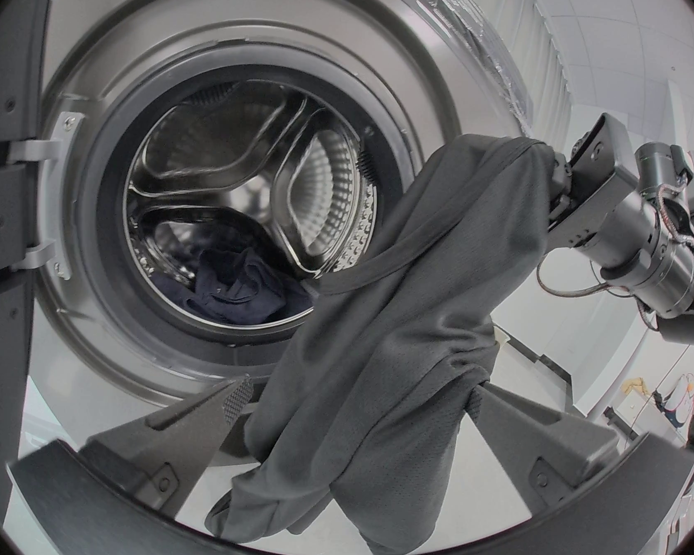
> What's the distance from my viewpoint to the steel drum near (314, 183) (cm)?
45.2 cm
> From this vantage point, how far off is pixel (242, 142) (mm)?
335 mm
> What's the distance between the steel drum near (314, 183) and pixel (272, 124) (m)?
0.154 m
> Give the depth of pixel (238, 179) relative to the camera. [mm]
352 mm
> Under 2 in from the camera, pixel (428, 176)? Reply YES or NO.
NO
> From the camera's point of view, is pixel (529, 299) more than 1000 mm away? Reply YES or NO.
YES
